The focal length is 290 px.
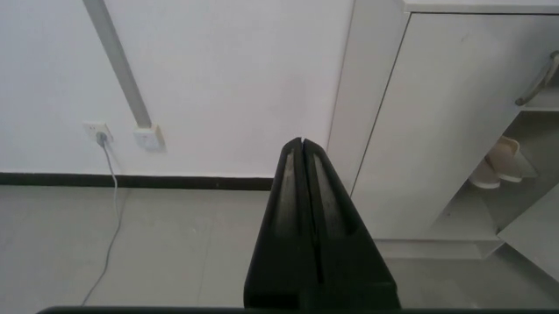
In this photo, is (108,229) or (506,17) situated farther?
(108,229)

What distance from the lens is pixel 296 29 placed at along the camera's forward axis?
69.2cm

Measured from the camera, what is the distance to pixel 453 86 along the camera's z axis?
1.512 ft

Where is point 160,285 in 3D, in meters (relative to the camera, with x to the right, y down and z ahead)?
(-0.377, 0.405, 0.899)

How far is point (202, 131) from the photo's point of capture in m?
0.922

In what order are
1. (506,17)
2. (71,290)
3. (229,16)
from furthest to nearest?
1. (71,290)
2. (229,16)
3. (506,17)

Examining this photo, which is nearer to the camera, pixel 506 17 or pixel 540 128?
pixel 506 17

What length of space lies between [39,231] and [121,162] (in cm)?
37.6

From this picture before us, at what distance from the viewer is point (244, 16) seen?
26.54 inches

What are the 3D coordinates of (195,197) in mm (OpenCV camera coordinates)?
(-324, 156, 1101)

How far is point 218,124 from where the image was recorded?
35.57 inches

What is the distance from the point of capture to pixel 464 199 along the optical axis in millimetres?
951

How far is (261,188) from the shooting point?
1.112 metres

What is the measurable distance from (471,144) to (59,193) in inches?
53.62

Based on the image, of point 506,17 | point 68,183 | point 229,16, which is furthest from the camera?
point 68,183

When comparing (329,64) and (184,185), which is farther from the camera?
(184,185)

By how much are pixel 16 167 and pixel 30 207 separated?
0.515 feet

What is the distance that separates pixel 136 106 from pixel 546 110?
0.954 metres

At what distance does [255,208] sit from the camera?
1.076 m

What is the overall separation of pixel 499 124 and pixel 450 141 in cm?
8.4

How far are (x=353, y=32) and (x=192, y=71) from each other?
1.378ft

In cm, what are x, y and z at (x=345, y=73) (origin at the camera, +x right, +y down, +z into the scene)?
(16.2, -20.7, 71.5)

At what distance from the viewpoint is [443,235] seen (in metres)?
0.872
